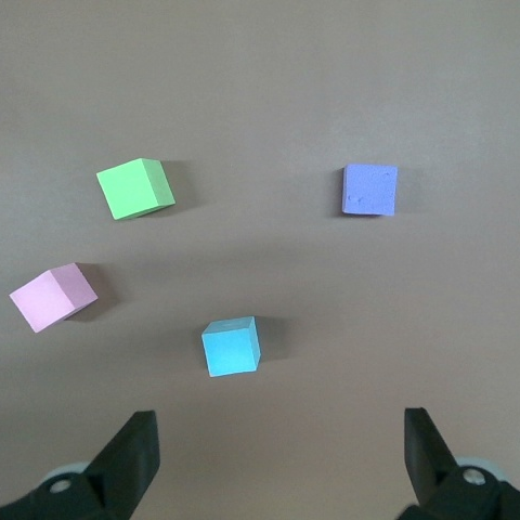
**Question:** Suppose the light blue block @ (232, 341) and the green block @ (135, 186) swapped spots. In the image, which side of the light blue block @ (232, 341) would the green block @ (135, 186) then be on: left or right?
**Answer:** right

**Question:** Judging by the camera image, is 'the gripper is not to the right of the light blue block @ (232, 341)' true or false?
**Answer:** false

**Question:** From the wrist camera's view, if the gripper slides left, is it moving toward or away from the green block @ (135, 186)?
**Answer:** toward

